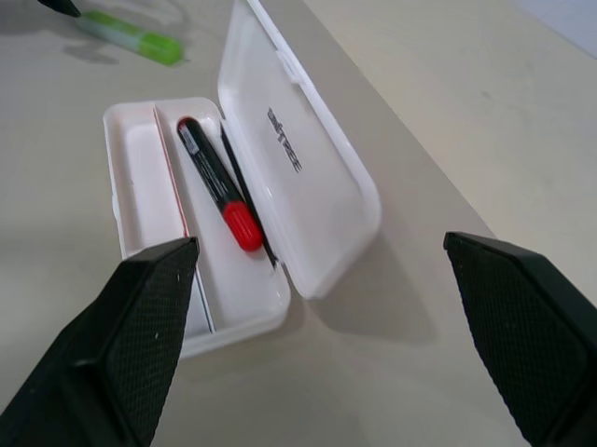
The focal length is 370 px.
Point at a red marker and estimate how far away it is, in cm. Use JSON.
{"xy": [235, 211], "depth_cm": 24.5}
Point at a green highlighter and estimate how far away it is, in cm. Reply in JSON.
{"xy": [160, 48], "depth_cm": 34.3}
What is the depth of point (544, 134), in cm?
38.9
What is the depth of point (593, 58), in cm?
52.2
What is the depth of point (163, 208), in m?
0.256
